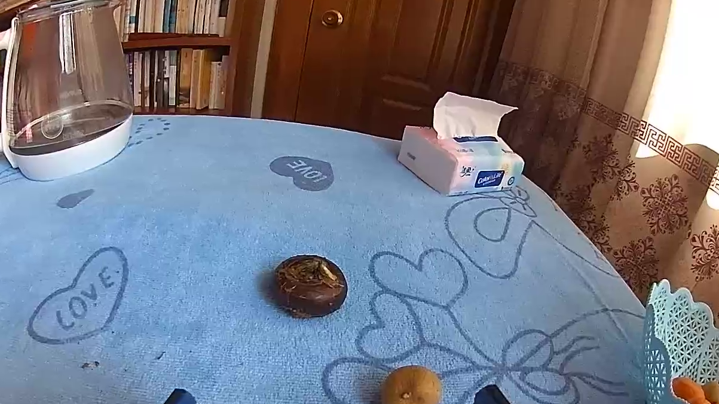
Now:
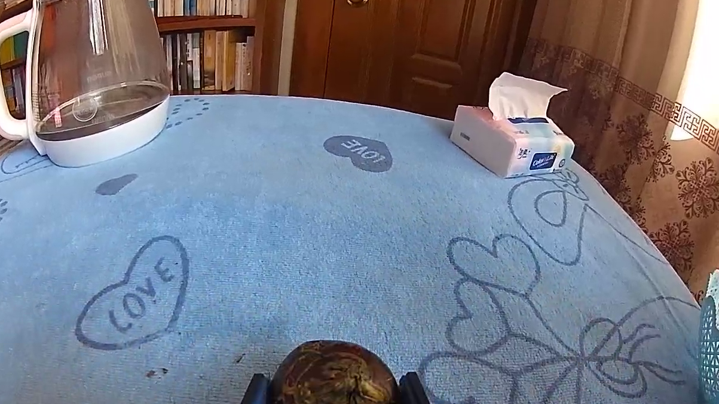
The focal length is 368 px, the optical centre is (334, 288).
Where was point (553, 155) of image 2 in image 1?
[500, 173]
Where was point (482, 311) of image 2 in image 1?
[396, 322]
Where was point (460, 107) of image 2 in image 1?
[407, 128]
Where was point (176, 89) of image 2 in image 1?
[151, 106]
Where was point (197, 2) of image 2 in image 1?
[176, 19]
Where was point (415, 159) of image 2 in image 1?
[357, 179]
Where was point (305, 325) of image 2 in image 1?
[222, 329]
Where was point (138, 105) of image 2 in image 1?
[103, 124]
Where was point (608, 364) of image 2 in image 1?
[534, 374]
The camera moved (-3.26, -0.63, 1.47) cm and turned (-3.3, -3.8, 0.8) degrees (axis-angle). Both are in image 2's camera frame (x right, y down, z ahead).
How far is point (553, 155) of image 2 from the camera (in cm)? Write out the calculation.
Match in image 1: (500, 173)
Lens distortion: too large to triangulate
Depth: about 34.1 cm
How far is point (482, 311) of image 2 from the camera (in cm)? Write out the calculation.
Match in image 1: (396, 322)
Lens distortion: too large to triangulate
Depth: about 19.6 cm
